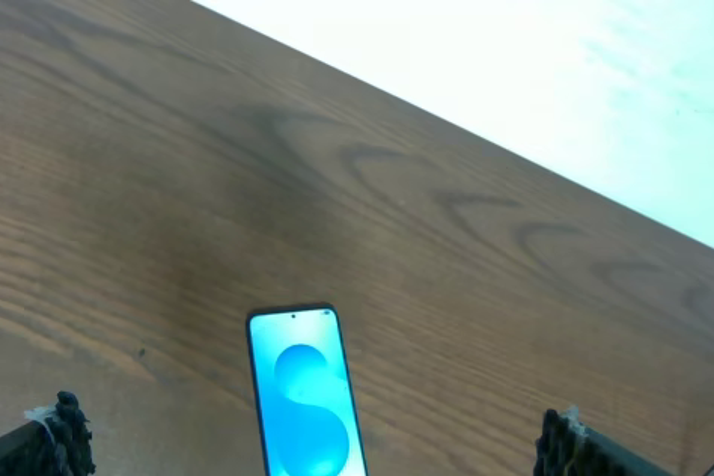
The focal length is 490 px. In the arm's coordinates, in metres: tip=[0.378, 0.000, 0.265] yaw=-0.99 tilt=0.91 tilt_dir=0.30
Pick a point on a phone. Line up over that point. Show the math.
Phone: pixel (315, 461)
Going straight down, the gripper lands at: (177, 468)
Gap right in the image: about 0.096 m
Gap up in the image: about 0.006 m
Image right, in the arm's axes = (cos(yaw), sin(yaw)) = (cos(-0.99), sin(-0.99)) = (0.549, -0.836)
Image up, in the arm's axes = (-sin(yaw), cos(yaw)) = (0.836, 0.549)
Move = gap right * image right + gap up * image up = 0.096 * (0.549, -0.836) + 0.006 * (0.836, 0.549) = (0.058, -0.077) m
Target = tip + move = (0.378, 0.000) + (0.058, -0.077) = (0.436, -0.077) m
Distance to move = sqrt(0.058^2 + (-0.077)^2) = 0.096 m
Already lined up (within 0.02 m)? 0.096 >= 0.02, so no
